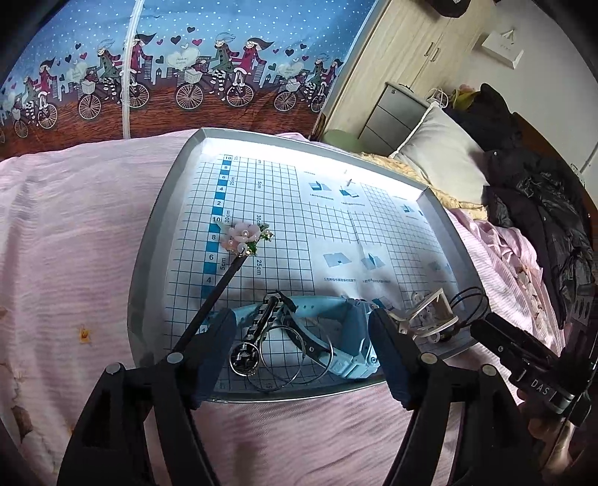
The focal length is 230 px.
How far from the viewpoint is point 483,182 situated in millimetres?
530

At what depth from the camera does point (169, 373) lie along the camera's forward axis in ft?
0.199

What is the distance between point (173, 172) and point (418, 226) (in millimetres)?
313

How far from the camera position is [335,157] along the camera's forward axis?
0.280 m

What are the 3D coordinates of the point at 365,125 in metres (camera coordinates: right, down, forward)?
(0.331, -0.645, 1.005)

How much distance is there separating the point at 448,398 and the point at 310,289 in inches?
5.51

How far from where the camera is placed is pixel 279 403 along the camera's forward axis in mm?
128

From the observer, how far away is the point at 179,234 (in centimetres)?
17.0

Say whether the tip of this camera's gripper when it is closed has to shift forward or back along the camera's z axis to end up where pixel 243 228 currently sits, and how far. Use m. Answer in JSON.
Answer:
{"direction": "forward", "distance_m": 0.047}

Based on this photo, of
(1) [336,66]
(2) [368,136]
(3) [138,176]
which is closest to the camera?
(3) [138,176]

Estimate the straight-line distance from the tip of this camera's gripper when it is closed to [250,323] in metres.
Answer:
0.032

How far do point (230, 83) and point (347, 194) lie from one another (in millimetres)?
633

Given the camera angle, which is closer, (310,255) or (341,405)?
(341,405)

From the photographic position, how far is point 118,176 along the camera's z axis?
17.3 cm

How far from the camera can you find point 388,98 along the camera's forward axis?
2.759 feet

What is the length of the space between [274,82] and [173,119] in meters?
0.373

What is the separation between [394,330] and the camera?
89mm

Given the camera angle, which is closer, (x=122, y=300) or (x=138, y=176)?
(x=122, y=300)

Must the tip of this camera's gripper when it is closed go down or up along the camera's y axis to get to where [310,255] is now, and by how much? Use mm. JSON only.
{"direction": "up", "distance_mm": 31}

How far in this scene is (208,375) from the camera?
0.232 ft

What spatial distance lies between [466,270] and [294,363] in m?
0.265

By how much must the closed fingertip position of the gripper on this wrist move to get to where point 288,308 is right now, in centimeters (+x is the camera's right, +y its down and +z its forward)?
(-0.8, 0.1, 1.2)

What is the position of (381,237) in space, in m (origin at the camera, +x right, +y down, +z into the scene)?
(0.093, -0.017, 0.253)

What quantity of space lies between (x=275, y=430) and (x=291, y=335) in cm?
6.9

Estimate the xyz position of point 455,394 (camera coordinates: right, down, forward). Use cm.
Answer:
(5.5, 5.1, 5.6)

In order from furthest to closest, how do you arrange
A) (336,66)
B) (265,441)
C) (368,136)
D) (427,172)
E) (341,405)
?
(368,136) → (336,66) → (427,172) → (341,405) → (265,441)
